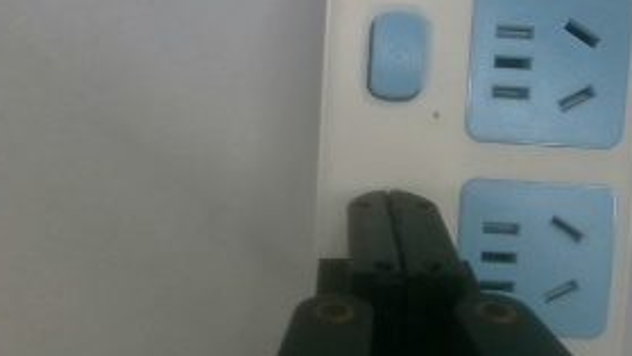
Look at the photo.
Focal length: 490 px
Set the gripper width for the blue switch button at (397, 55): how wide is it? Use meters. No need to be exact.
0.01
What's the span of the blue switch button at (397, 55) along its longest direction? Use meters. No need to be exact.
0.02
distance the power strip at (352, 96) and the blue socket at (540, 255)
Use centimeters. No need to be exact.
5
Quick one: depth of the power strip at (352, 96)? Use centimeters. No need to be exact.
11
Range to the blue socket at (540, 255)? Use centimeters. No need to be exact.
11
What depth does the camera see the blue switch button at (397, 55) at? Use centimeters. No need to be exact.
10
